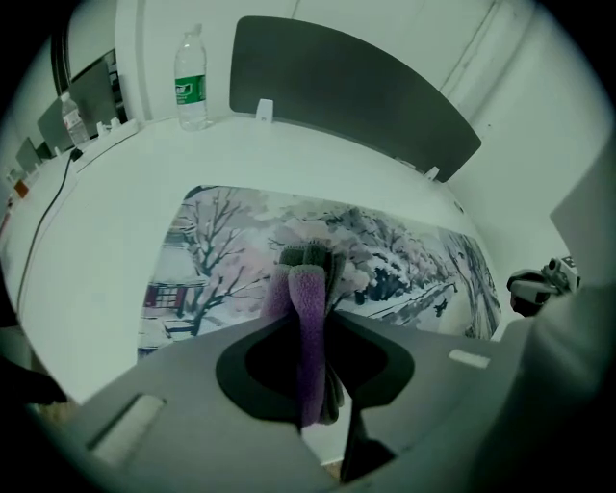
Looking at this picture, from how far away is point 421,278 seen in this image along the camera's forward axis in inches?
7.09

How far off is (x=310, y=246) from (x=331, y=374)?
0.096 m

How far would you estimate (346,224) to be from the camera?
0.188 metres

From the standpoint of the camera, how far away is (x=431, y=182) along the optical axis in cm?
44.0

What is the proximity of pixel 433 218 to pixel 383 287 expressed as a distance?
10.89 inches

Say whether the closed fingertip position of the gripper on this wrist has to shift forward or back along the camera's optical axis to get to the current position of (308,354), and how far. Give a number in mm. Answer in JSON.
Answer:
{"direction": "back", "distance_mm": 26}

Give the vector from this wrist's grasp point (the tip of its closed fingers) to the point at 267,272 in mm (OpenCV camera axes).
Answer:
(-48, -26, 20)

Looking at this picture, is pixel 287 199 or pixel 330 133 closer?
pixel 287 199

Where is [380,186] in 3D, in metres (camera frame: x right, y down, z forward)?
(0.146, -0.119, 0.272)

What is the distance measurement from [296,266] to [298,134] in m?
0.340

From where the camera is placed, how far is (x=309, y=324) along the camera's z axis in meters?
0.088

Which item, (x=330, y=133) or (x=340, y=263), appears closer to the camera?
(x=340, y=263)

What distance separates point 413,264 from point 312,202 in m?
0.174

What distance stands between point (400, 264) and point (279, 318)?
0.175 m

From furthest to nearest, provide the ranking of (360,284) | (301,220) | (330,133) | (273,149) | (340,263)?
1. (330,133)
2. (273,149)
3. (301,220)
4. (360,284)
5. (340,263)

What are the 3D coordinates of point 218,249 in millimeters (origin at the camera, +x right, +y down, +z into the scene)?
(-87, 6, 127)

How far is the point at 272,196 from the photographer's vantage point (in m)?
0.177

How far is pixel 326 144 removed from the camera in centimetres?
30.4

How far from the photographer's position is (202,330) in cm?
9.1

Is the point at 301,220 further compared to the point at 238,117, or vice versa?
the point at 238,117

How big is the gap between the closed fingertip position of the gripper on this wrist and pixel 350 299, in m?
0.044

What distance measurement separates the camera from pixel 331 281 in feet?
0.340

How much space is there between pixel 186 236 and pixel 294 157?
0.694 feet

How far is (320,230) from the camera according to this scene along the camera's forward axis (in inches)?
6.73

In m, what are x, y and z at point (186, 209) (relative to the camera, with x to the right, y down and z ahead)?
(-0.142, -0.039, 0.135)

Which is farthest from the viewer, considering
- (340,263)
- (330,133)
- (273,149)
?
(330,133)

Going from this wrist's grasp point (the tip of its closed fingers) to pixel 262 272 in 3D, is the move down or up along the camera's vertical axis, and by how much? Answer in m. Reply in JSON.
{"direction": "up", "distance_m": 0.026}
